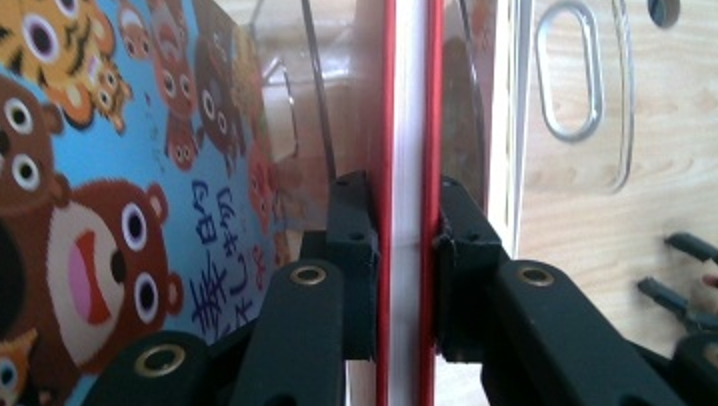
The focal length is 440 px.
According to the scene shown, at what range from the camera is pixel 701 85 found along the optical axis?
476 mm

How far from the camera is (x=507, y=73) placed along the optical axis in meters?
0.22

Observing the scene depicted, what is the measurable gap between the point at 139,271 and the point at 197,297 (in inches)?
1.44

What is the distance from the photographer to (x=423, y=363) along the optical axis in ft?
0.30

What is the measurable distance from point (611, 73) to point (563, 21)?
74 millimetres

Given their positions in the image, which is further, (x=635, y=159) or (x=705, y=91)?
(x=705, y=91)

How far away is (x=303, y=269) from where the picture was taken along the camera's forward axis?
0.08m

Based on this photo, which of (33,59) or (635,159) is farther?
(635,159)

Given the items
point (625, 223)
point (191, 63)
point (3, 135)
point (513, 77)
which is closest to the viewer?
point (3, 135)

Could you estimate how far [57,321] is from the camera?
3.06 inches

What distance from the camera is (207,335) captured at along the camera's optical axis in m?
0.14

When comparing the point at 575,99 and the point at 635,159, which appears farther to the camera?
the point at 635,159

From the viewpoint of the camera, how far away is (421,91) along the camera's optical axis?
89 mm

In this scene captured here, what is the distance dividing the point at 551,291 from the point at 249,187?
178mm

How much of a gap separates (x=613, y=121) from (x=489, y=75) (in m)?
0.28

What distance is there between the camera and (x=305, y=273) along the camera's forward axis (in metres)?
0.08

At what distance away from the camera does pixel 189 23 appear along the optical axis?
167mm

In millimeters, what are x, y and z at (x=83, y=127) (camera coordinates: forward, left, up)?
(93, 60, 17)

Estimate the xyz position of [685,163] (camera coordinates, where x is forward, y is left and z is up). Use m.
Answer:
(0.471, -0.351, 0.043)

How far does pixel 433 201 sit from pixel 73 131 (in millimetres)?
77

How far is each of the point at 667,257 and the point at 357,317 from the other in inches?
19.85

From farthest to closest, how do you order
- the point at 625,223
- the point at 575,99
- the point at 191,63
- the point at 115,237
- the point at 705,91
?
the point at 705,91, the point at 625,223, the point at 575,99, the point at 191,63, the point at 115,237

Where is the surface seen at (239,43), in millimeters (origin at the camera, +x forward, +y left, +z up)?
(243, 68, 91)
